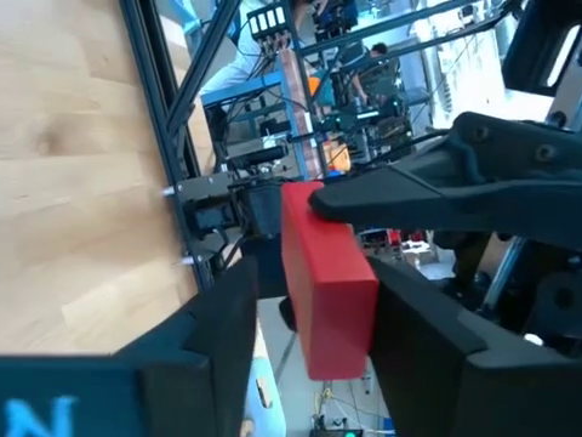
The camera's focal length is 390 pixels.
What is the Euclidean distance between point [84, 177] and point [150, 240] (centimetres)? 12.7 centimetres
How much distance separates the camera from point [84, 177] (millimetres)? 417 millimetres
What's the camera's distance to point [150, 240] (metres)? 0.512 metres
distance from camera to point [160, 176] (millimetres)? 566 millimetres
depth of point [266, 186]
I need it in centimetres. 55.7 centimetres
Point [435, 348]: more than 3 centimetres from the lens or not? Yes
